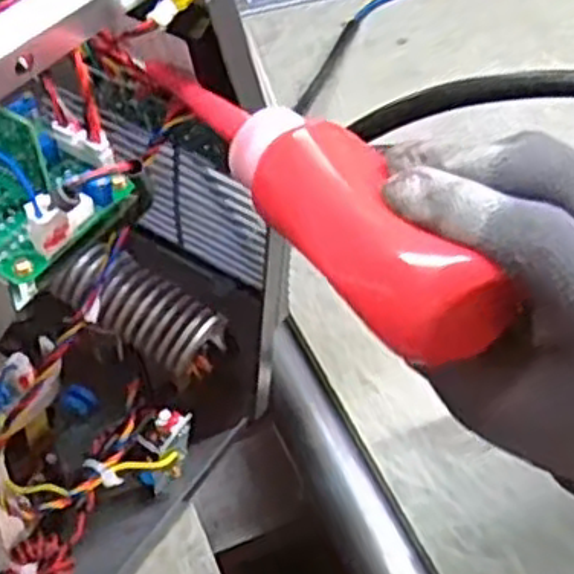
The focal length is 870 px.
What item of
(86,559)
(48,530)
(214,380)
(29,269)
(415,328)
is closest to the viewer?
(415,328)

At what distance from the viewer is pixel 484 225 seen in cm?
22.8

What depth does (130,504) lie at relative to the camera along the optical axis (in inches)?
18.51

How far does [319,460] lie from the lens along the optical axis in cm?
53.0

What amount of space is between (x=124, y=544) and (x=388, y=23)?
523mm

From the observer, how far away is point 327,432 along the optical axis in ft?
1.75

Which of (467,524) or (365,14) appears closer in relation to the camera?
(467,524)

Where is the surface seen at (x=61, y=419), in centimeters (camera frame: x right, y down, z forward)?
(-12.6, 7.4, 48.6)

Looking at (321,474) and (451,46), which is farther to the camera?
(451,46)

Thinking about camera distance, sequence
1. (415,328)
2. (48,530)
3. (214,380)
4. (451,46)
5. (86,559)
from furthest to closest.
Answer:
1. (451,46)
2. (214,380)
3. (86,559)
4. (48,530)
5. (415,328)

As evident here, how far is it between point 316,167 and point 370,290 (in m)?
0.05

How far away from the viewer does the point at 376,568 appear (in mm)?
495

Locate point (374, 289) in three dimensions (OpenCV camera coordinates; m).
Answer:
(0.024, 0.000, 0.243)

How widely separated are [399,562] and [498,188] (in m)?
0.31

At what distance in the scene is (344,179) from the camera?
0.26 m

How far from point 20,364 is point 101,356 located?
0.492ft

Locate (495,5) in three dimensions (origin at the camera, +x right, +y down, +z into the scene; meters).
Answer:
(0.194, -0.263, 0.815)

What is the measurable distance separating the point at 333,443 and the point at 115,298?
0.586 ft

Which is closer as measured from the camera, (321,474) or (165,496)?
(165,496)

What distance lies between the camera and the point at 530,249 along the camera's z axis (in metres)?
0.22

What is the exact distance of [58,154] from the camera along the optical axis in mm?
299

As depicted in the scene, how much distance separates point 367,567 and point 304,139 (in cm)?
30.0

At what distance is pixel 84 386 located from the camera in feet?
1.60
